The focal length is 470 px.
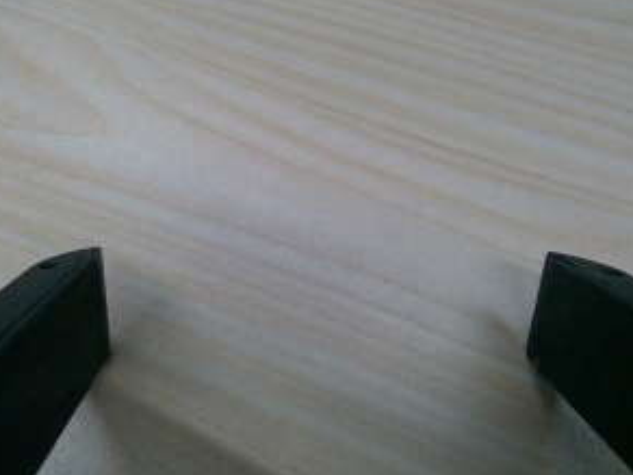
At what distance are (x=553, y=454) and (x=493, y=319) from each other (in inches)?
1.10

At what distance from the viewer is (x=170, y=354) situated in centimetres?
9.9

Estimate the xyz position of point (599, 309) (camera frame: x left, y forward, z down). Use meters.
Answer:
(-0.043, 0.077, 0.011)

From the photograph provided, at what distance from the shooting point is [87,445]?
0.089 meters

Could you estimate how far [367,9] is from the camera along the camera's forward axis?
0.498 feet

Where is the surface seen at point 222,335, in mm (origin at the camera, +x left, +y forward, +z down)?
(21, 101, 21)

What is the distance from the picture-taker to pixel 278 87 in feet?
0.440

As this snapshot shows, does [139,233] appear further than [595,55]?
No

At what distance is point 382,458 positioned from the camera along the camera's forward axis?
94 mm

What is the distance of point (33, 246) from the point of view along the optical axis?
0.106 meters

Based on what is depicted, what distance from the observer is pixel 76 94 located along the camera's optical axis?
0.418 ft

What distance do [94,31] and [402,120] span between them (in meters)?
0.098

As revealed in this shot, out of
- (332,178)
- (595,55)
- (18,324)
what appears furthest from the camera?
(595,55)

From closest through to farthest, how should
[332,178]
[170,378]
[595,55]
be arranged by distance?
1. [170,378]
2. [332,178]
3. [595,55]

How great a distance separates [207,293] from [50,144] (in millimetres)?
62

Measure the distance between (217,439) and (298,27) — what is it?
0.119 meters

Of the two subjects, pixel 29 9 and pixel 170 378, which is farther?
pixel 29 9

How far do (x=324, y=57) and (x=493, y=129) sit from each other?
0.171 ft

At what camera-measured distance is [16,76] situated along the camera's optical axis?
0.129 meters

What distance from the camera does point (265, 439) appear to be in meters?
0.093

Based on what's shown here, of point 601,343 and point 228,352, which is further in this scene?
point 228,352

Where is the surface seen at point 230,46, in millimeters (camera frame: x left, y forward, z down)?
(26, 140, -58)
